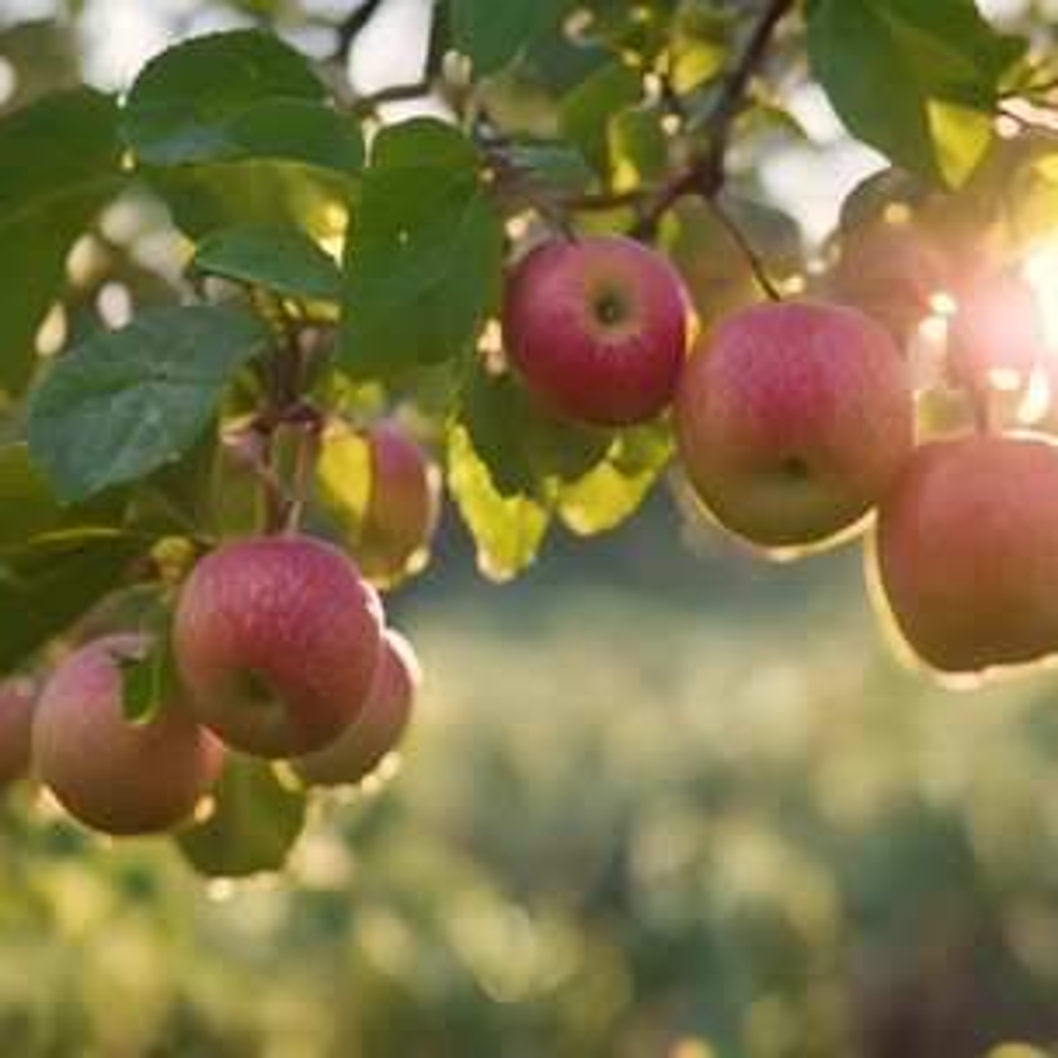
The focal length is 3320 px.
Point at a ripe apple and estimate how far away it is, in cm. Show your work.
Location: (795, 422)
Edges: (743, 534), (843, 308)
Apparent size = sqrt((843 - 743)^2 + (534 - 308)^2) = 247 px
Physical size: about 7.2 cm
Distance = focal length * physical size / apparent size = 3320 * 7.2 / 247 = 96.8 cm
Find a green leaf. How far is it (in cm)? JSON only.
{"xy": [19, 220], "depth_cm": 107.9}
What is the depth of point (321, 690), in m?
0.96
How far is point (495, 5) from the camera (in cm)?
96.3
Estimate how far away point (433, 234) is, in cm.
95.0
